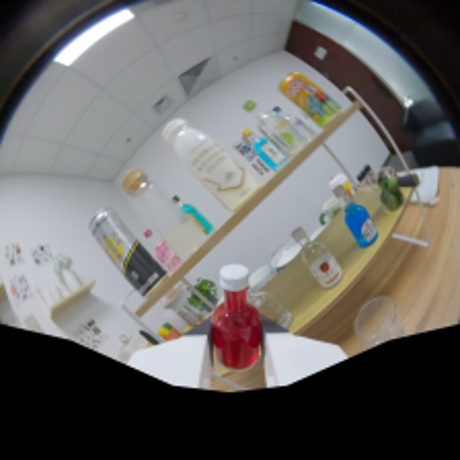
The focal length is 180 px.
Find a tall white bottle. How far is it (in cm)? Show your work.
Pixel: (216, 169)
Endpoints: (194, 174), (220, 147)
Apparent size = √((220 − 194)² + (174 − 147)²) = 37 px
True size ≈ 4.4 cm
Depth = focal length × true size / apparent size = 180 × 4.4 / 37 = 21.4 cm
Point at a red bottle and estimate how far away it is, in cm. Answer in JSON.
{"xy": [235, 325], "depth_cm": 9.1}
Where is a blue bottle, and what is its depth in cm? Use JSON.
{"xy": [358, 218], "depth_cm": 19.9}
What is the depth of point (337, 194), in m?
0.209
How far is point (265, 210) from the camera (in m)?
1.988
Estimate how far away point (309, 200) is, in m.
1.948
